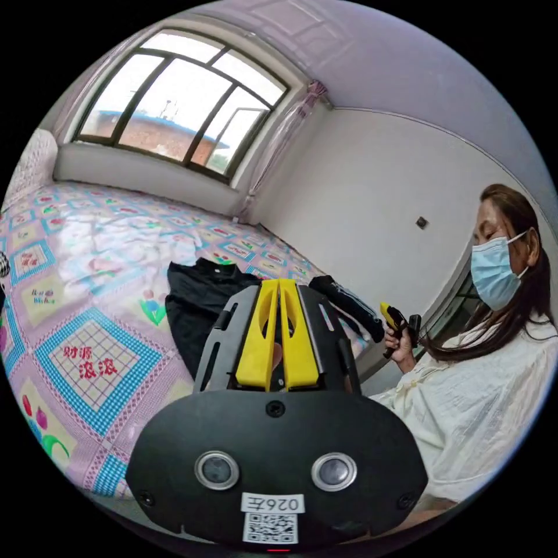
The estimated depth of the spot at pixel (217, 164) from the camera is 1.78 m.
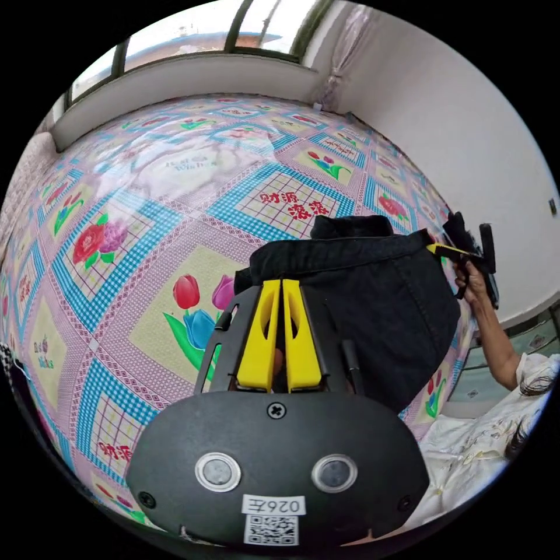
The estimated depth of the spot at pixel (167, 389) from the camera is 0.16 m.
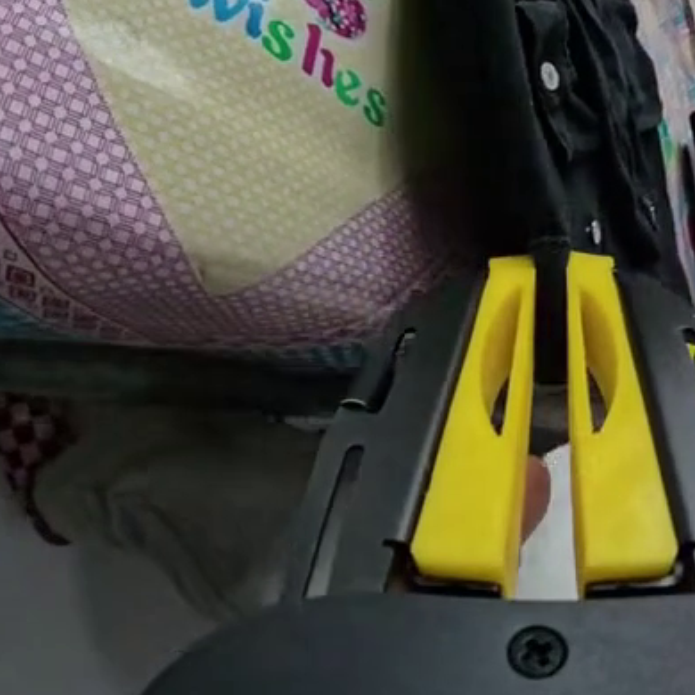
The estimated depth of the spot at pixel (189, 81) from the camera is 0.15 m.
